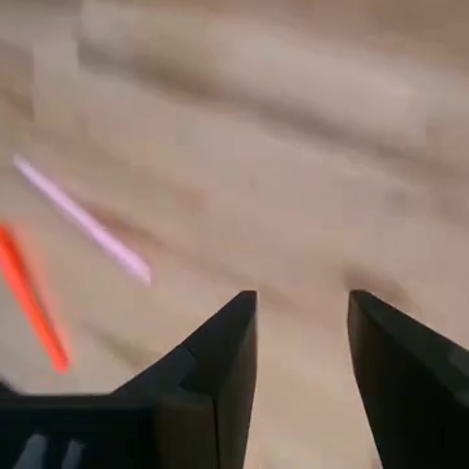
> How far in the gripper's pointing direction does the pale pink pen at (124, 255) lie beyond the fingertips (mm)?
176 millimetres
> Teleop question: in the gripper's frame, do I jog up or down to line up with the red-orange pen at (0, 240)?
down
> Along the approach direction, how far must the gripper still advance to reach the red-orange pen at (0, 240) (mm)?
222 millimetres
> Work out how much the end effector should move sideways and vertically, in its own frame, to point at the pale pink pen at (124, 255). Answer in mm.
left by 111 millimetres, then down by 62 millimetres
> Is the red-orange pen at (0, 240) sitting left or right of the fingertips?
left
